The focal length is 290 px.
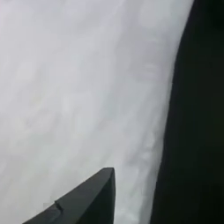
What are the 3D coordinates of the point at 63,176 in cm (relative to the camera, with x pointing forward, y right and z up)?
(15.5, -2.5, -3.5)

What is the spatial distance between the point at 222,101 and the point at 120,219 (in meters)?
0.090

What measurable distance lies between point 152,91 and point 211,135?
0.047 m

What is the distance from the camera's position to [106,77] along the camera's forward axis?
0.609 ft

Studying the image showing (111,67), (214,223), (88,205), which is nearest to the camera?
(88,205)

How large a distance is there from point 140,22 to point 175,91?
64 mm

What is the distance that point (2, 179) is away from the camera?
0.153 metres

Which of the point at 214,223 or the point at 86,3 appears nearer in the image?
the point at 214,223

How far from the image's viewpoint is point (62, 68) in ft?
0.610

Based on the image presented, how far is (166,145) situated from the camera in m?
0.161

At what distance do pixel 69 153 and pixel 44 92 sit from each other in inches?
1.62

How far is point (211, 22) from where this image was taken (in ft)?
0.638

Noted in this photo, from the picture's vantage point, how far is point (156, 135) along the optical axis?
0.557ft

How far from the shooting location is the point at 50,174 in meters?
0.155

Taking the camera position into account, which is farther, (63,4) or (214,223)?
(63,4)

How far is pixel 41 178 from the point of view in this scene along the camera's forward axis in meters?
0.154

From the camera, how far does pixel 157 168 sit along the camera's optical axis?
0.526 feet

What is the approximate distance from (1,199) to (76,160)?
0.041 metres

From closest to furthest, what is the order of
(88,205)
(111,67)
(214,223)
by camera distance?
(88,205) < (214,223) < (111,67)

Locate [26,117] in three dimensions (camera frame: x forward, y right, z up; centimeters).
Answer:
(16.9, -4.8, -0.4)

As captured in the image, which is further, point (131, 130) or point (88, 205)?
point (131, 130)

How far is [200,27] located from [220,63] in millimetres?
30

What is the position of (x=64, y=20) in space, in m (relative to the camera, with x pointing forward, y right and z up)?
(0.203, -0.031, 0.061)
